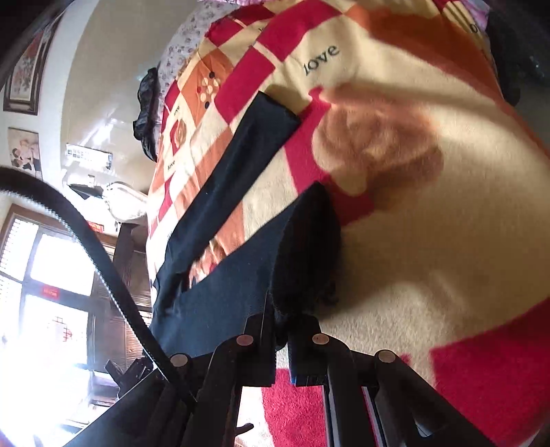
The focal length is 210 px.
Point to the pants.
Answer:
(227, 285)

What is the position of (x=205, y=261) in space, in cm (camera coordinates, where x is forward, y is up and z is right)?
(30.8, -2.7, -10.8)

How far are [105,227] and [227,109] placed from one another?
270.2 cm

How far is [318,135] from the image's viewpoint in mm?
169

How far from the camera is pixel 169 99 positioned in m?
0.739

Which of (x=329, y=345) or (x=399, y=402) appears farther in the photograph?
(x=329, y=345)

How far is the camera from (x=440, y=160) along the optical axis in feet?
0.271

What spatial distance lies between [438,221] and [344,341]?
3.28 inches

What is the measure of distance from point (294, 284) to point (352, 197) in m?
0.069

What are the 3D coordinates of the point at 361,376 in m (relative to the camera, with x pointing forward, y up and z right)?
(0.060, -0.047, 0.030)

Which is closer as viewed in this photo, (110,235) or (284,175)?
(284,175)

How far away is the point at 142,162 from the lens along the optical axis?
143.6 cm

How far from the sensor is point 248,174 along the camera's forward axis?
247 millimetres

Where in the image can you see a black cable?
(86, 241)

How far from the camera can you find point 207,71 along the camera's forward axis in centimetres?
55.9

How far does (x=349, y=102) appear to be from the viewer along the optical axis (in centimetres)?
13.9

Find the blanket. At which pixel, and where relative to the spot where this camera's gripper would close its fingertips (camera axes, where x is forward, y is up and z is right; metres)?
(430,241), offset (-0.045, 0.038, 0.074)

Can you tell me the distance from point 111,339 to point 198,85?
8.896ft

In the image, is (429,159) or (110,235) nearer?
(429,159)

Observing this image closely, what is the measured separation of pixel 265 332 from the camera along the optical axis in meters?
0.086
